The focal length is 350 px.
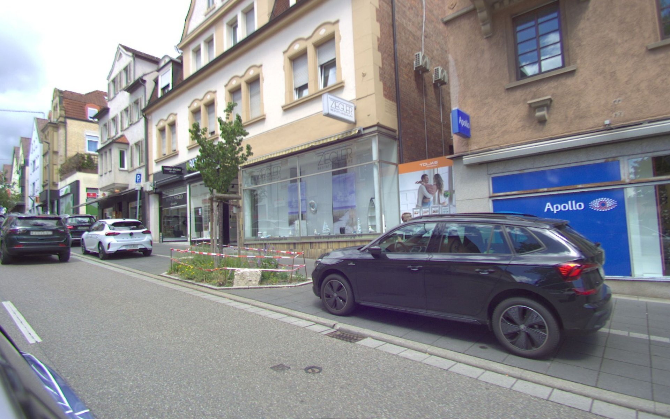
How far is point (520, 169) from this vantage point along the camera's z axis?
765 cm

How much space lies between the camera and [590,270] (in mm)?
3514

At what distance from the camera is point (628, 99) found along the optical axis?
6546 millimetres

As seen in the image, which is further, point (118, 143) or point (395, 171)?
point (118, 143)

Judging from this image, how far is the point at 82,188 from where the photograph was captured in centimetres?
3258

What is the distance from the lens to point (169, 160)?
19.6 meters

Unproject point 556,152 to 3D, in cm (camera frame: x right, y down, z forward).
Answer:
(473, -113, 727)

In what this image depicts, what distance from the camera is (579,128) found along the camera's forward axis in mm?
7023

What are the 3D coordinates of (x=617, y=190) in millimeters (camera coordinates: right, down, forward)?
(5465, -331, 6609)

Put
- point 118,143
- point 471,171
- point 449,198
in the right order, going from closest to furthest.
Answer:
point 471,171, point 449,198, point 118,143

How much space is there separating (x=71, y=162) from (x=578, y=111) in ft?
129

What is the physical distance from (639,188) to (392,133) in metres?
6.15

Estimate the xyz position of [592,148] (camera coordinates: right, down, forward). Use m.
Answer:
(5.13, -1.13, 6.82)

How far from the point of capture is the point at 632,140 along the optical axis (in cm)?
649

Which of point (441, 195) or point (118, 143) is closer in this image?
point (441, 195)

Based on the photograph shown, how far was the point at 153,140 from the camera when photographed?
21.1m

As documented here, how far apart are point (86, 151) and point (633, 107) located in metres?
46.5

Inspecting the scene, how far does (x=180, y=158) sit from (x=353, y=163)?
442 inches

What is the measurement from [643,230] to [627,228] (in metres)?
0.22

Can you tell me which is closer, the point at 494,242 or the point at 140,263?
the point at 494,242

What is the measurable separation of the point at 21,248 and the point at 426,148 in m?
13.3

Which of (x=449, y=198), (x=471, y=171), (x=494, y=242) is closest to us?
(x=494, y=242)

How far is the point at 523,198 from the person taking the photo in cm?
765
